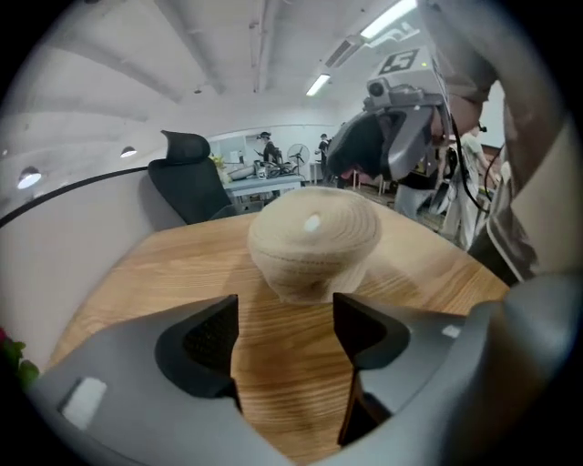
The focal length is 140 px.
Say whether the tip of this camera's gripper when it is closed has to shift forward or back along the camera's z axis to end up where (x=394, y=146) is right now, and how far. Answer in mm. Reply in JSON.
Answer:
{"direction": "back", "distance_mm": 33}

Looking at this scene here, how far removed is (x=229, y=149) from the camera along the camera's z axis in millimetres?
4539

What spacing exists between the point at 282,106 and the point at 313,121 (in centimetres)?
126.4

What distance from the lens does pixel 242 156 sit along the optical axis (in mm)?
4528

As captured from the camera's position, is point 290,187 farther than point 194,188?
Yes

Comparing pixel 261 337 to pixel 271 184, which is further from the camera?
pixel 271 184

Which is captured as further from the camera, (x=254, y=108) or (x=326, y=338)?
(x=254, y=108)

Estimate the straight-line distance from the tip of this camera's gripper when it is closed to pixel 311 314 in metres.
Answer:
0.044

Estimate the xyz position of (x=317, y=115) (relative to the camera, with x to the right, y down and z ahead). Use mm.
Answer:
(1088, -4349, 4189)

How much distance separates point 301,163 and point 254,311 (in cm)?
534.1

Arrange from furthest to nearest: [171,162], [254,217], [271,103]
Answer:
[271,103]
[171,162]
[254,217]

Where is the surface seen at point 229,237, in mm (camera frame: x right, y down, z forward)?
(-137, 14, 304)

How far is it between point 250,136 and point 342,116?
11.634 feet

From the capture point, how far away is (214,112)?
11.673 ft

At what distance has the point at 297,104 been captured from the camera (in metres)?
3.903

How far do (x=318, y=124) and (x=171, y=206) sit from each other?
5.763 m

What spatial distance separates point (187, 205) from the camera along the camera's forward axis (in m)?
0.532

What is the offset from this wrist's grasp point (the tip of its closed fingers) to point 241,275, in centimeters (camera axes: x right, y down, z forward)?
(-7.8, 1.3, 8.6)

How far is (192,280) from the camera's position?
189mm

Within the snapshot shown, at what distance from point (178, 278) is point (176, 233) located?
23.8cm

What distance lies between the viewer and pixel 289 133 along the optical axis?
4.386 metres

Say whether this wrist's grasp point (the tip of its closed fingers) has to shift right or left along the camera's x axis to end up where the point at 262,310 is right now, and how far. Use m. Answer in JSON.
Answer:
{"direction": "left", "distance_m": 0.037}

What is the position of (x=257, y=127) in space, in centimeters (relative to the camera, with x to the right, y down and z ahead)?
(-110.9, -369.9, 418.1)

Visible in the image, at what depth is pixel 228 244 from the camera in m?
0.277

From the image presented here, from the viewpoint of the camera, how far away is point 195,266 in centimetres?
22.1

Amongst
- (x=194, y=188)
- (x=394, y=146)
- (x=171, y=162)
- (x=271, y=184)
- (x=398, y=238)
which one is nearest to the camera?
(x=394, y=146)

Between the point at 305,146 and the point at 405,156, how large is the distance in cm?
537.2
